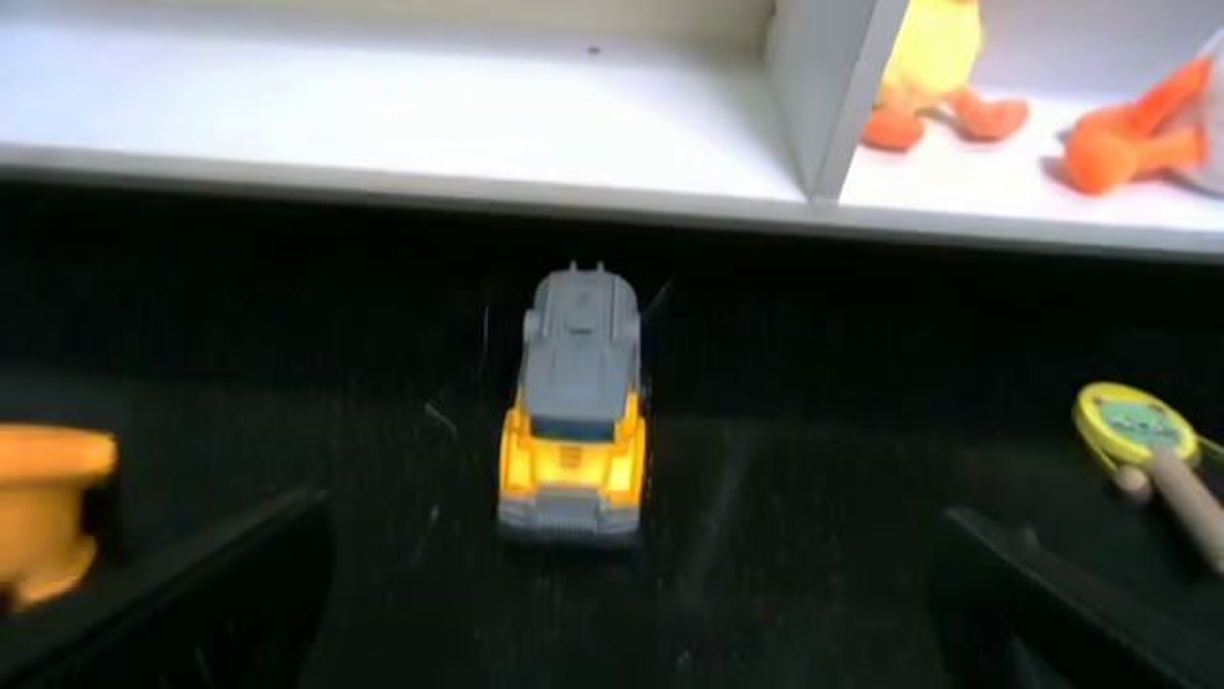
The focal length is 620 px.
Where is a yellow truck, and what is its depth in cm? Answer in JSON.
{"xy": [576, 423], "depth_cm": 23.2}
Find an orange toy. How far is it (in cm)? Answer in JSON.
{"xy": [58, 460], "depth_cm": 20.8}
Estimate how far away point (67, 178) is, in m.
0.294
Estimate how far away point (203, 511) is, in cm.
26.1
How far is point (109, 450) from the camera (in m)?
0.219
